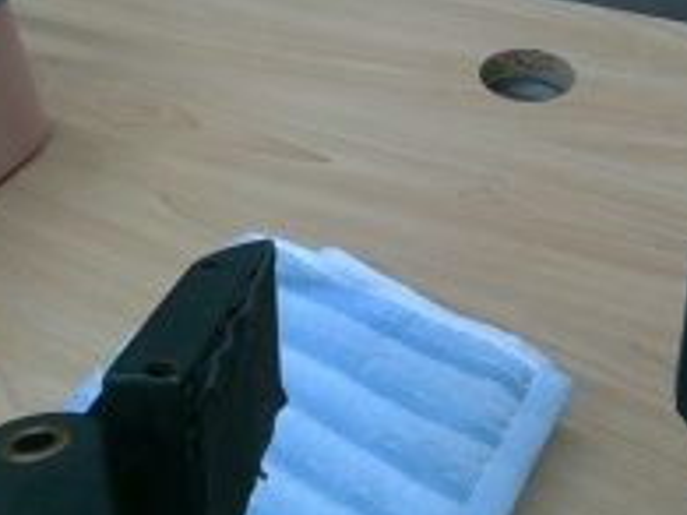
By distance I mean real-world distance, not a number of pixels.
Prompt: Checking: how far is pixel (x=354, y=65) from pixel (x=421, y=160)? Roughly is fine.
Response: 0.09 m

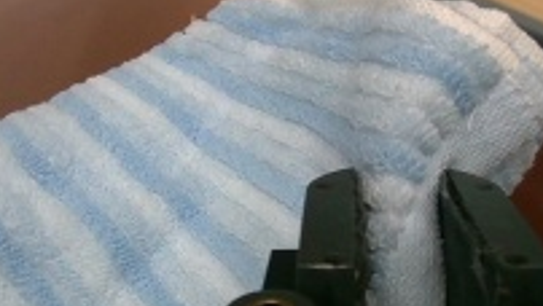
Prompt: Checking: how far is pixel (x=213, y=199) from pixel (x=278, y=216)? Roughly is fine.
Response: 0.02 m

